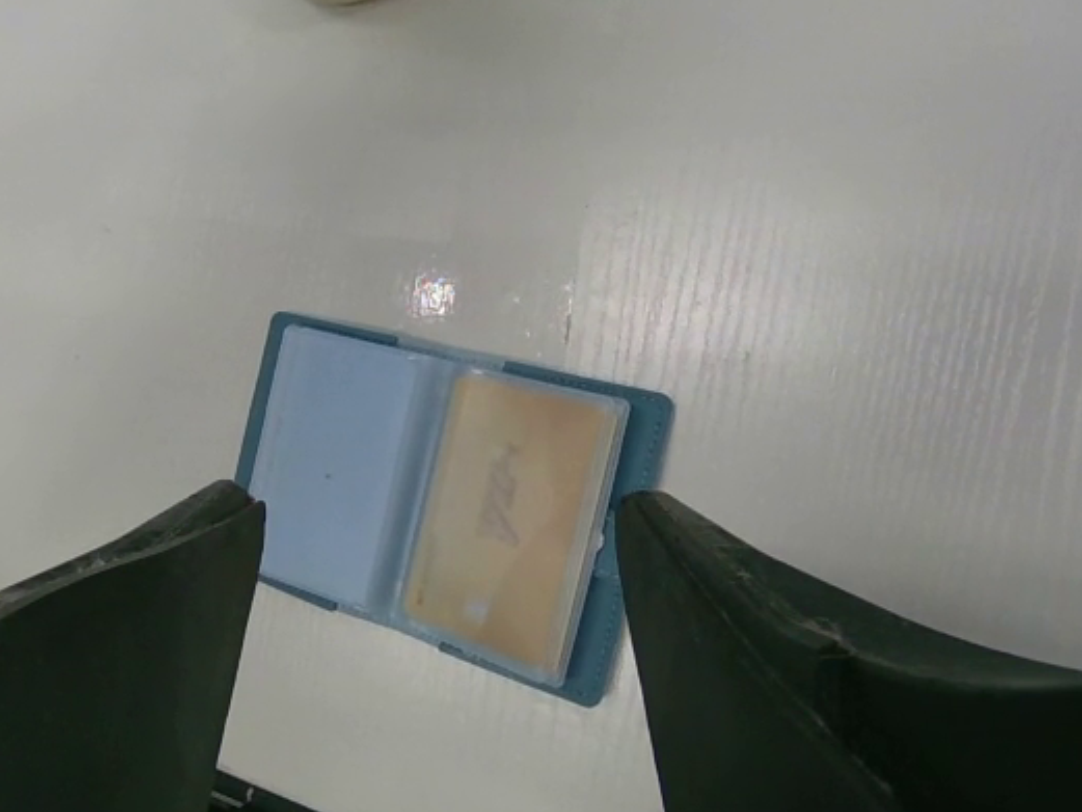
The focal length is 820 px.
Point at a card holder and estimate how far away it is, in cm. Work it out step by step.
Position in the image: (439, 484)
Endpoints: (408, 631), (476, 353)
Apparent size = sqrt((476 - 408)**2 + (631 - 353)**2) = 286 px
Real size ~ 10.1 cm
Depth = focal length * real size / apparent size = 820 * 10.1 / 286 = 29.0 cm
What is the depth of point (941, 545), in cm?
22.9
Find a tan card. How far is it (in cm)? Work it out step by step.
Position in the image: (518, 484)
Endpoints: (480, 647), (542, 388)
Apparent size = sqrt((542 - 480)**2 + (647 - 388)**2) = 266 px
Real size ~ 9.0 cm
Depth = focal length * real size / apparent size = 820 * 9.0 / 266 = 27.7 cm
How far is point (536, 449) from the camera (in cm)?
27.1
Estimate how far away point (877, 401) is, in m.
0.237
